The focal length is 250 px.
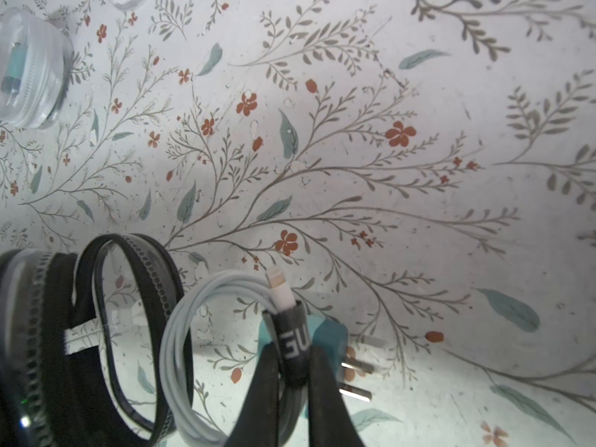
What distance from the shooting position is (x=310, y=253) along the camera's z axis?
15.5 cm

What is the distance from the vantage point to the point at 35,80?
0.237m

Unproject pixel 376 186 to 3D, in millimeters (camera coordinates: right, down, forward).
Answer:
(45, -19, 142)

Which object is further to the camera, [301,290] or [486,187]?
[301,290]

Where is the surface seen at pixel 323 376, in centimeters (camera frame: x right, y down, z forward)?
(0.8, 4.4, 7.7)

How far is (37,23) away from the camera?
239 millimetres

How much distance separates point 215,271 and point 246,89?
0.407 feet

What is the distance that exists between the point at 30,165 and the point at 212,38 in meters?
0.272

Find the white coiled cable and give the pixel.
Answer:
(174, 348)

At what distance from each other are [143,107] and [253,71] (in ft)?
0.369

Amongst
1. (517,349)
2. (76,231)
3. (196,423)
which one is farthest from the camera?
(76,231)

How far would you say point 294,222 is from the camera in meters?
0.159

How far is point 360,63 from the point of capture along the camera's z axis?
148mm

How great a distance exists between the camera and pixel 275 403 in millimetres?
70

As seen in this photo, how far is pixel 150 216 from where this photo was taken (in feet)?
0.679

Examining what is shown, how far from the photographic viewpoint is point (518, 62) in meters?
0.121

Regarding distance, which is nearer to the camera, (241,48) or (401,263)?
(401,263)

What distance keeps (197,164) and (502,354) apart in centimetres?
21.2
